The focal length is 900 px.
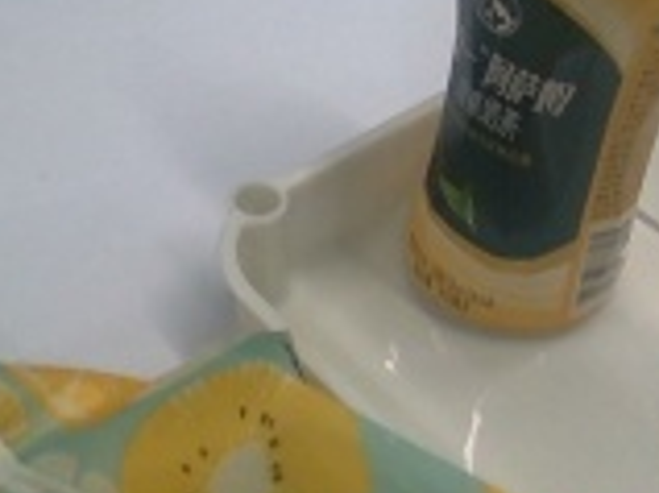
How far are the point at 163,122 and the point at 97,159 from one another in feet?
0.097

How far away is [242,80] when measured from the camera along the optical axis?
0.340 m

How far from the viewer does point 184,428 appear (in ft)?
0.566

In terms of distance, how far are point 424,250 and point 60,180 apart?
0.126 metres

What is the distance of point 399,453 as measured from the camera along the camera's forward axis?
6.47 inches

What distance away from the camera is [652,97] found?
0.208 m

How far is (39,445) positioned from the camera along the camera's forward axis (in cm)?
18.1

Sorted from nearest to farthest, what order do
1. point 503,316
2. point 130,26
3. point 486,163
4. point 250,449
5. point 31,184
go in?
point 250,449, point 486,163, point 503,316, point 31,184, point 130,26

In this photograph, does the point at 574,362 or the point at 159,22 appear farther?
the point at 159,22

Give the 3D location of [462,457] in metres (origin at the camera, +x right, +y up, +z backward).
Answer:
(0.033, -0.054, -0.236)

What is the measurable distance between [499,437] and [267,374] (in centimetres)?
9.1

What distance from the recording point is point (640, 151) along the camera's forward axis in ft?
0.729

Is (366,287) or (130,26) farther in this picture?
(130,26)

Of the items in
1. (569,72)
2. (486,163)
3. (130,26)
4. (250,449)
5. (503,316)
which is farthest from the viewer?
(130,26)

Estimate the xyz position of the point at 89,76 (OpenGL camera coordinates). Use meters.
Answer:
(-0.092, 0.065, -0.337)

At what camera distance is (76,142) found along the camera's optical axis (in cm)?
31.1

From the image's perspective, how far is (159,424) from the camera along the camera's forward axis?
0.175 m

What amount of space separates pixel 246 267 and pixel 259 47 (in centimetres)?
14.0

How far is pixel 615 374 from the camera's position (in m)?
0.257

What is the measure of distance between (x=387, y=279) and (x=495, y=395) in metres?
0.047

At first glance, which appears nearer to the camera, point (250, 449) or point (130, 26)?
point (250, 449)

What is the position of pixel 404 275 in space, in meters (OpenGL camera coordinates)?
(0.021, -0.009, -0.274)
